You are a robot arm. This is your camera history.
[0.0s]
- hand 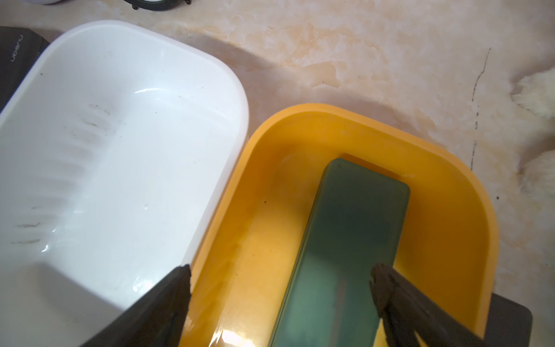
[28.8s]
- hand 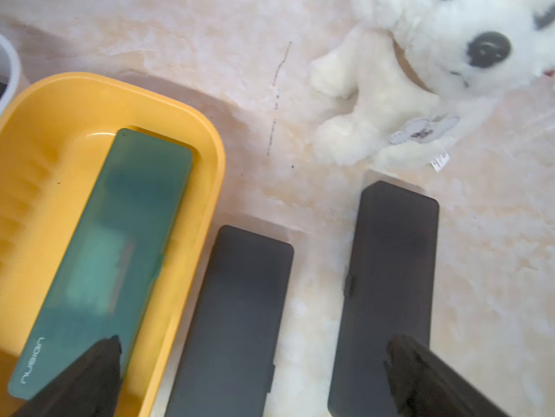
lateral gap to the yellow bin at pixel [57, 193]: 17.6 cm to the left.
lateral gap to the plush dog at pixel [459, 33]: 10.8 cm to the right.
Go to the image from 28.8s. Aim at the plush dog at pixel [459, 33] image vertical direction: Up.
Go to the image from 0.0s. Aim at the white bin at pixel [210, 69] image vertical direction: Up.
